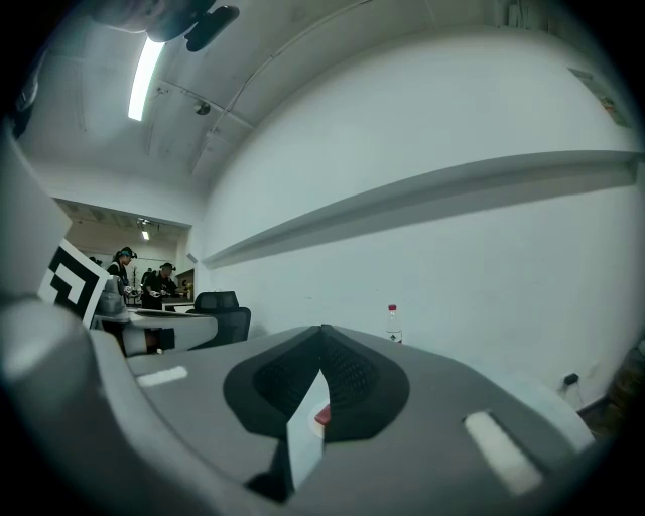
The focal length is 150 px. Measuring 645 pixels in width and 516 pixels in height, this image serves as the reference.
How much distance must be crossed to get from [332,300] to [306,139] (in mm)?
1144

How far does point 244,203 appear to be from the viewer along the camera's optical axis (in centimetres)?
137.0

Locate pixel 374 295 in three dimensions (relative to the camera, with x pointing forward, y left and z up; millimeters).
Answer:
(763, -269, -218)

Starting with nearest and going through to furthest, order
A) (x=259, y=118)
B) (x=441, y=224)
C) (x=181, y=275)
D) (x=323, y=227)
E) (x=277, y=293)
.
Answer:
(x=441, y=224) < (x=323, y=227) < (x=277, y=293) < (x=259, y=118) < (x=181, y=275)

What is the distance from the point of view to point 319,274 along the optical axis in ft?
3.19

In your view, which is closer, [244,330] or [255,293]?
[244,330]

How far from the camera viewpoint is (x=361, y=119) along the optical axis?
2.370ft

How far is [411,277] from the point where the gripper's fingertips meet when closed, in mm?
714

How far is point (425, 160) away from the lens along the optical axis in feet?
1.73

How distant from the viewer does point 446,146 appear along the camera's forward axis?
1.543ft

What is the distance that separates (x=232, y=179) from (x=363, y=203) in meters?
1.81

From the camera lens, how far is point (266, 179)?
118.9 cm

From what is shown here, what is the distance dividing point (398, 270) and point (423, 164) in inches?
19.88

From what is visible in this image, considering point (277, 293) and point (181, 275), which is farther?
point (181, 275)

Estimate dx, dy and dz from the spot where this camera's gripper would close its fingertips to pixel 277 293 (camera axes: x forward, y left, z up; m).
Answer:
(1.074, 0.361, -0.266)

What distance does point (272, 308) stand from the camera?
1.20 meters

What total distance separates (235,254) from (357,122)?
1772 millimetres

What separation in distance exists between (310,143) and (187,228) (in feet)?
9.50

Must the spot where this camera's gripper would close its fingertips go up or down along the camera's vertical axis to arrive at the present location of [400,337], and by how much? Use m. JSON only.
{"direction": "down", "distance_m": 0.278}

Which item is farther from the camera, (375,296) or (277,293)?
(277,293)

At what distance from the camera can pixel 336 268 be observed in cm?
91.2

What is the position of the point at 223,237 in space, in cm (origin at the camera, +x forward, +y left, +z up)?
(159.8, 117.5, 20.0)

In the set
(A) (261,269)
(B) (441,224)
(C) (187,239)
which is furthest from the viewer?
(C) (187,239)

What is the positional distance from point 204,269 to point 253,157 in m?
2.01

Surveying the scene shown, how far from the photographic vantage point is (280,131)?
1199 millimetres

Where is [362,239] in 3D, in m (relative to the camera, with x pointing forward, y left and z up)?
(0.838, -0.219, 0.084)

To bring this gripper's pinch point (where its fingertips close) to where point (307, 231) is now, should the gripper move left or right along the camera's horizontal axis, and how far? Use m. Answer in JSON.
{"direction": "left", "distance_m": 0.103}
